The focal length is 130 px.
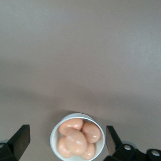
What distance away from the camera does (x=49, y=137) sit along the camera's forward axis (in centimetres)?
33.3

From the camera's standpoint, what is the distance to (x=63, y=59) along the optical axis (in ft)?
0.97

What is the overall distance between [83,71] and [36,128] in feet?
0.61

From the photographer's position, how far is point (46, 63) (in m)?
0.29

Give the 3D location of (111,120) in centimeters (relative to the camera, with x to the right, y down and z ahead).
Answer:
(7.8, 10.2, 32.9)

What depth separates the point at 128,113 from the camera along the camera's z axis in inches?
12.85

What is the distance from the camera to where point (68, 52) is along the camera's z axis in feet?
0.96

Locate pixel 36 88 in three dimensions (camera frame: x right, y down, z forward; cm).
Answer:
(-10.4, 1.9, 30.5)

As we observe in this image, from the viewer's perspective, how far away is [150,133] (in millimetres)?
340

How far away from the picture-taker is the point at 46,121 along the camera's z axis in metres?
0.32

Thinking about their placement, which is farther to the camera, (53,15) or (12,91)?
(12,91)

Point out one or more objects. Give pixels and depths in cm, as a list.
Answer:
- bowl (53,139): 29.0 cm

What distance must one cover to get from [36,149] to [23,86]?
173 mm

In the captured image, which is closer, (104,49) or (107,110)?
(104,49)

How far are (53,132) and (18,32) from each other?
0.764ft

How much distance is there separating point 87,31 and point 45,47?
0.328 ft

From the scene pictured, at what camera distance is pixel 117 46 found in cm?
29.3

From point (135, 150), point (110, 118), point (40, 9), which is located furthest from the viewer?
point (110, 118)
